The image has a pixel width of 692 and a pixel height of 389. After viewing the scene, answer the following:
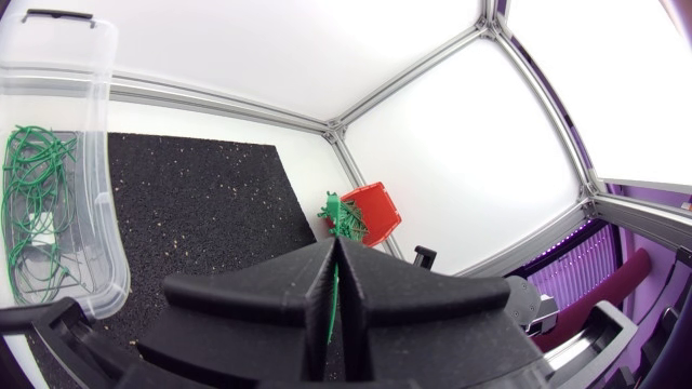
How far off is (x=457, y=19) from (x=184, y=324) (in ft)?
2.925

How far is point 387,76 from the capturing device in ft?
2.595

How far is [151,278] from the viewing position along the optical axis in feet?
0.751

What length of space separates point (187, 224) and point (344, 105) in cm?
68.2

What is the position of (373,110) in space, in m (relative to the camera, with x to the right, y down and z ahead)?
(0.140, -0.243, 0.883)

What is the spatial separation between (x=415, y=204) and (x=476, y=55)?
23.05 inches

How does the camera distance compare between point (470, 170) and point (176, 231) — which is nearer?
point (176, 231)

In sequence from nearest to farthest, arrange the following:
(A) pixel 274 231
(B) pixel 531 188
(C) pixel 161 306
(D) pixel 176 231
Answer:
1. (C) pixel 161 306
2. (D) pixel 176 231
3. (A) pixel 274 231
4. (B) pixel 531 188

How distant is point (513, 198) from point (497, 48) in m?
0.530

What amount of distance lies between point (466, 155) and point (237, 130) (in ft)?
2.284

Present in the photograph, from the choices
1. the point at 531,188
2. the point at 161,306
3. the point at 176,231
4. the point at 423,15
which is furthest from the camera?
the point at 531,188

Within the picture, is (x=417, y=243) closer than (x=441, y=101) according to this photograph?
No

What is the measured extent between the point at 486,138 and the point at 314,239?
628mm

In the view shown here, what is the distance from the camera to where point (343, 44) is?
55.6 cm

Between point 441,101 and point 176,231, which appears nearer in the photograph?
point 176,231

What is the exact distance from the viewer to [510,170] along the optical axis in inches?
26.00

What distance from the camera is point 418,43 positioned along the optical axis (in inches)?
26.38

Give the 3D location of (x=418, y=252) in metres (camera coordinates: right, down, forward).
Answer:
(0.089, 0.082, 0.243)

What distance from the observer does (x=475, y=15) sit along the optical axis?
60.5 cm

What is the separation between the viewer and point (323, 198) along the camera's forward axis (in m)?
0.696

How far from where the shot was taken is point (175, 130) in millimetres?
388

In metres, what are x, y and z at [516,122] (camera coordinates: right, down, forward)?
(0.601, -0.178, 0.643)

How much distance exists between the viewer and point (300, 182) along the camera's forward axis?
0.644m
